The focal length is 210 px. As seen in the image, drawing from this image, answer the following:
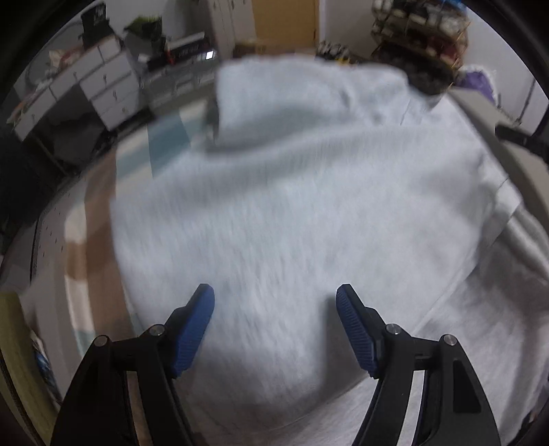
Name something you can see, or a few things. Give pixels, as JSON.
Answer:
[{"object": "striped bedcover", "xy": [99, 212]}, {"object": "large light grey garment", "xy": [291, 191]}]

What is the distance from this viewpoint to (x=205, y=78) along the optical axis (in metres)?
1.021

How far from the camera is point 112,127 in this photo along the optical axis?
108.5 cm

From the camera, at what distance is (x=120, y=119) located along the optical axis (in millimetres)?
1082

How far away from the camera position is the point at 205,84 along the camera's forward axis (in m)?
1.055

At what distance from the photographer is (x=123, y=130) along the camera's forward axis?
1.156 meters
